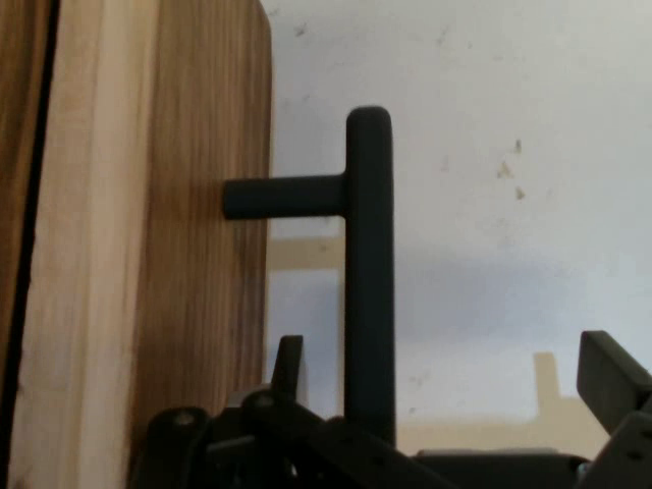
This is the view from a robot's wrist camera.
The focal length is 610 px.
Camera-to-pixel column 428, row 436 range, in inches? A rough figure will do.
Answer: 9
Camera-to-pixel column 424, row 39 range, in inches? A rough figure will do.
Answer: 11
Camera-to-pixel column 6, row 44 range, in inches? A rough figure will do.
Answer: 6
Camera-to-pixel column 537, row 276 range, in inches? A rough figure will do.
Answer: 10
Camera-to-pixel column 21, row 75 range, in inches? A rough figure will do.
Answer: 6
